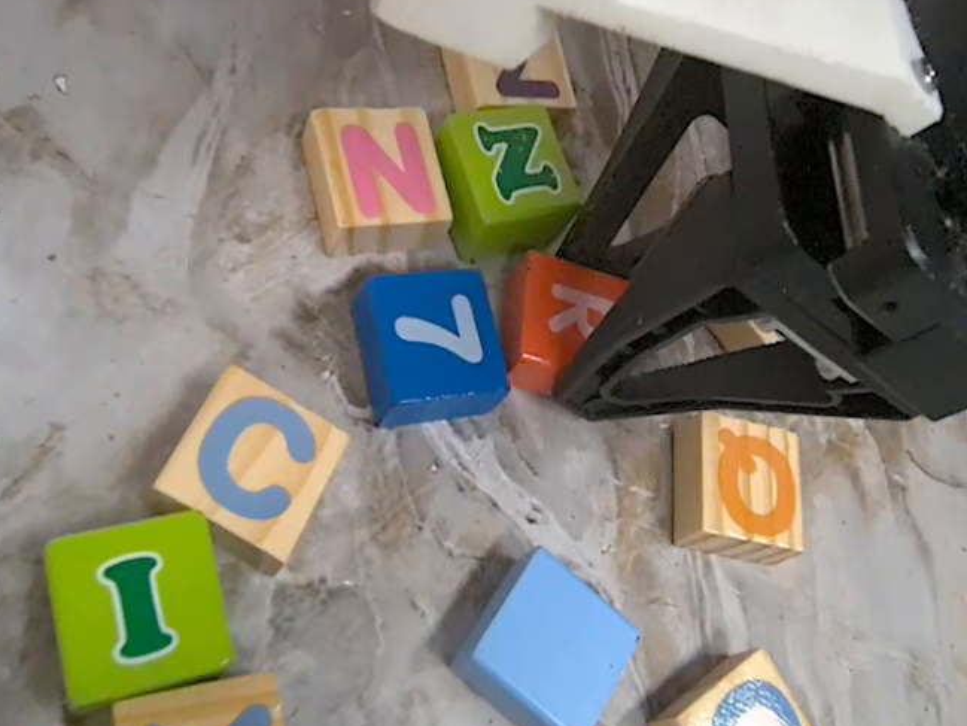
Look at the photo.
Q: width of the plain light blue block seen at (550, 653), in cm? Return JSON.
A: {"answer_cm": 3.2}
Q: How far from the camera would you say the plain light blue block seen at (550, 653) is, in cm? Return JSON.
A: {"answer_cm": 21.4}
